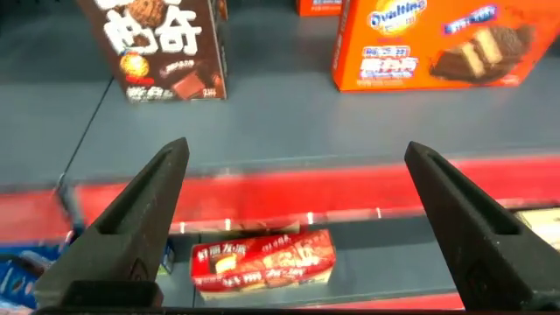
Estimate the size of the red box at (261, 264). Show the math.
Actual size ≈ 23.5 cm
Edge pixels: (191, 273), (335, 255)
Apparent size = √((335 − 191)² + (273 − 255)²) = 145 px
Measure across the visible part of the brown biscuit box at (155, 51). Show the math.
Actual size ≈ 9.5 cm
Edge pixels: (104, 51), (223, 51)
Apparent size = 223 − 104 = 119 px
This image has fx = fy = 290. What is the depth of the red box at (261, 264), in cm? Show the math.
Distance from the camera = focal length × actual size ÷ apparent size = 290 × 23.5 ÷ 145 = 47.0 cm
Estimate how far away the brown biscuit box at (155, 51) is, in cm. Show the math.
Distance from the camera = focal length × actual size ÷ apparent size = 290 × 9.5 ÷ 119 = 23.2 cm
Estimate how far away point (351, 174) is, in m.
0.210
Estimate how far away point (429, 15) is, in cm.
22.0
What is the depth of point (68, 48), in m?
0.326
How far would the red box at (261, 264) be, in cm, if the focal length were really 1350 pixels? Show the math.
Distance from the camera = focal length × actual size ÷ apparent size = 1350 × 23.5 ÷ 145 = 218.8 cm
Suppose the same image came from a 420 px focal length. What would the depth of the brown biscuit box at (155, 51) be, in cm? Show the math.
Distance from the camera = focal length × actual size ÷ apparent size = 420 × 9.5 ÷ 119 = 33.5 cm
